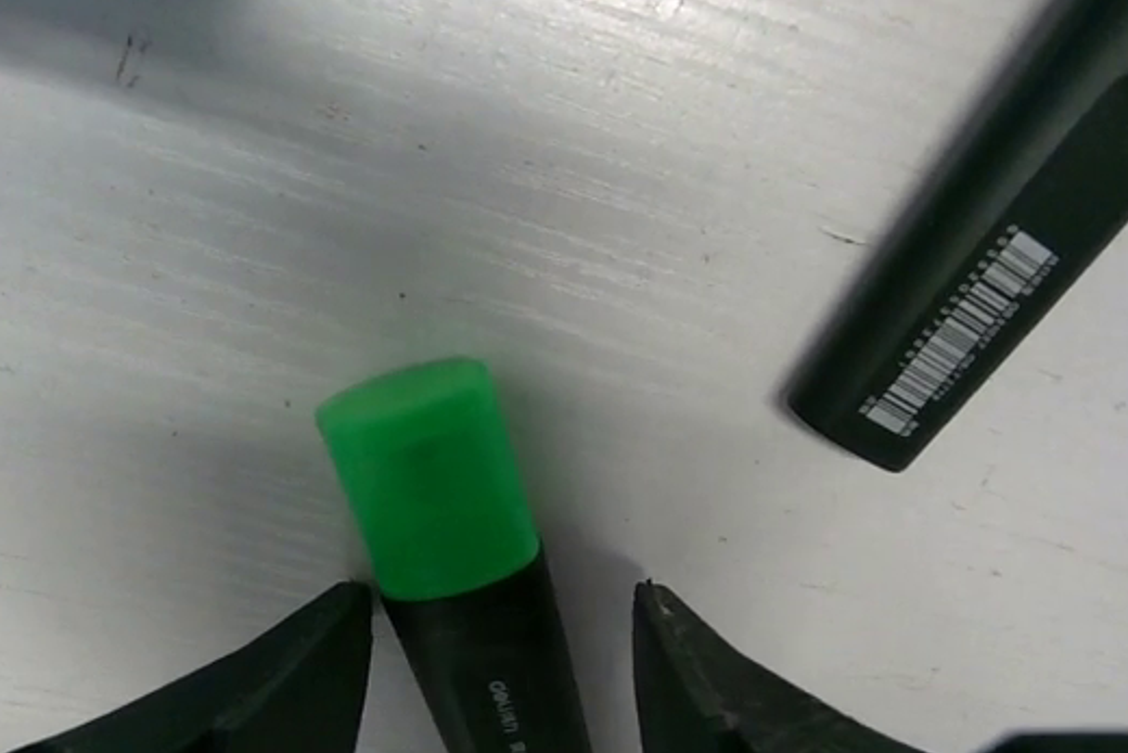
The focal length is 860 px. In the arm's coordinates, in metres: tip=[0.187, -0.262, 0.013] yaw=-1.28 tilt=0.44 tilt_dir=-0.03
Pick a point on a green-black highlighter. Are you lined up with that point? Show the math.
Green-black highlighter: pixel (417, 439)
Where the gripper would land: (497, 596)
Offset right in the image ≈ -0.012 m
Offset up in the image ≈ 0.036 m
Image right, in the arm's axes = (cos(yaw), sin(yaw)) = (cos(-1.28), sin(-1.28)) = (0.287, -0.958)
Image up, in the arm's axes = (-sin(yaw), cos(yaw)) = (0.958, 0.287)
Move = offset right × image right + offset up × image up = -0.012 × (0.287, -0.958) + 0.036 × (0.958, 0.287) = (0.031, 0.022) m
Goal = tip + move = (0.187, -0.262) + (0.031, 0.022) = (0.218, -0.240) m
Length of the move = √(0.031² + 0.022²) = 0.038 m
Lined up (within 0.02 m)? 0.038 ≥ 0.02, so no
